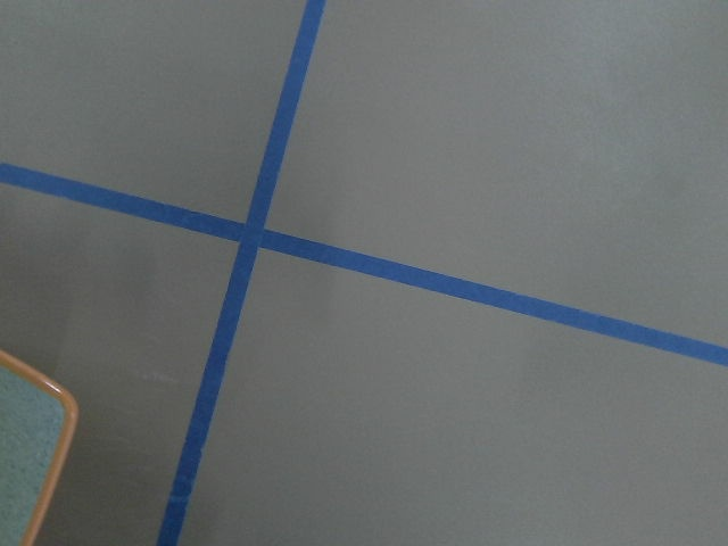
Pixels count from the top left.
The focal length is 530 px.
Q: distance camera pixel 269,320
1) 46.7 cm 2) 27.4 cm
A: 2
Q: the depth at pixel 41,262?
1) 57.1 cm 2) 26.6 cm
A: 2
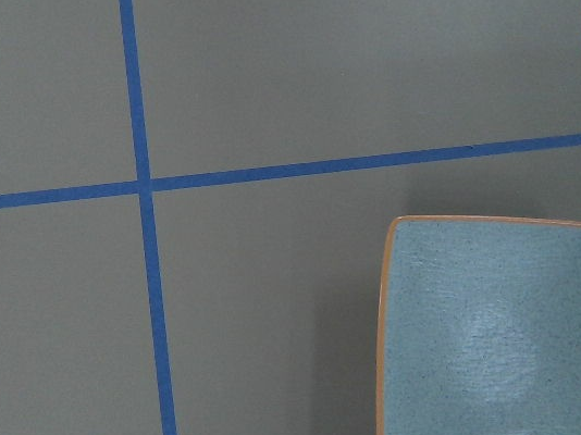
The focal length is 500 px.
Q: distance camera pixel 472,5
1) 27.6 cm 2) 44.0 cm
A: 2
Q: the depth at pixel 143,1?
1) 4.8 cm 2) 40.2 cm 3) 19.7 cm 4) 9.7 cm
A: 2
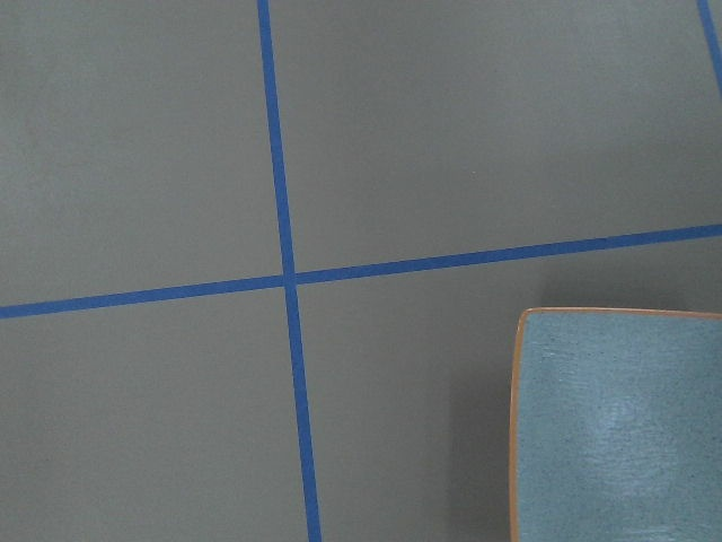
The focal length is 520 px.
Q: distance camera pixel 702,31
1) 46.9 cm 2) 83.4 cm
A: 1
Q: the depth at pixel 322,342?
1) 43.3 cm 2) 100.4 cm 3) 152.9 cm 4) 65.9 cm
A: 1
